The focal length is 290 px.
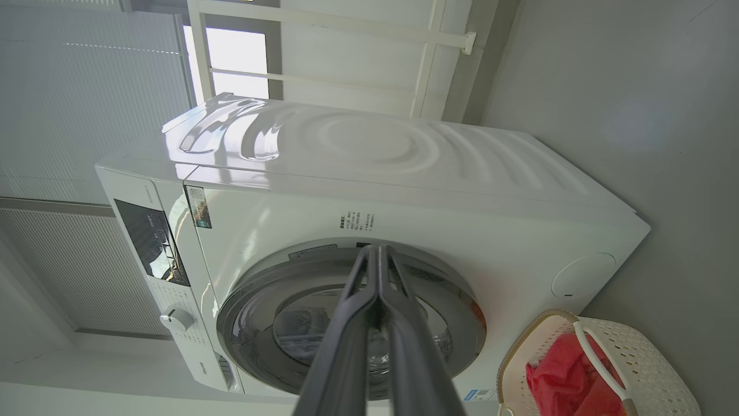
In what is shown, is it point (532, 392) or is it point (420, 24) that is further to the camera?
point (420, 24)

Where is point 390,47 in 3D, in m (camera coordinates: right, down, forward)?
(0.098, -0.792, 1.223)

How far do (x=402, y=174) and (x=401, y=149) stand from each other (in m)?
0.118

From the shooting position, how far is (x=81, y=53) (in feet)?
4.518

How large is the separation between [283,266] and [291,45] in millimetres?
1182

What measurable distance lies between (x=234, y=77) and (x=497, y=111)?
3.820 feet

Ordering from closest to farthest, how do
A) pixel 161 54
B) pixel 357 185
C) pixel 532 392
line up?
pixel 357 185 < pixel 532 392 < pixel 161 54

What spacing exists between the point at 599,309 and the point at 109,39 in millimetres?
2266

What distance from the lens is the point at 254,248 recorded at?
0.463 metres

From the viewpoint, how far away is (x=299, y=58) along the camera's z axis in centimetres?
125.5

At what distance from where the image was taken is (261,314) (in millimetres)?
507

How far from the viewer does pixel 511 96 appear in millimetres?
991

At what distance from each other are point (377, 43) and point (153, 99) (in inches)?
49.80

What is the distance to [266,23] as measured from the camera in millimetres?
1179

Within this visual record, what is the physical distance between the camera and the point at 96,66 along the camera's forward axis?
1426mm

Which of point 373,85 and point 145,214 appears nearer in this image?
point 145,214

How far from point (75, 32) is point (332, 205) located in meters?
1.936

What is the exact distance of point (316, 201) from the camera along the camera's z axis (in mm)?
414

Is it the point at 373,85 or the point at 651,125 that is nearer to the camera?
the point at 651,125

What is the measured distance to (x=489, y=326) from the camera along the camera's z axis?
1.925 ft

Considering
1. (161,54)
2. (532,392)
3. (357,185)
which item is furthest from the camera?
(161,54)

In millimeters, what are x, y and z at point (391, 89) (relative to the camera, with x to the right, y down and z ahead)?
(109, -651, 1308)

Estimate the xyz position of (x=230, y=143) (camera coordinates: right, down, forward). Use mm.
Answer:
(-248, -157, 513)
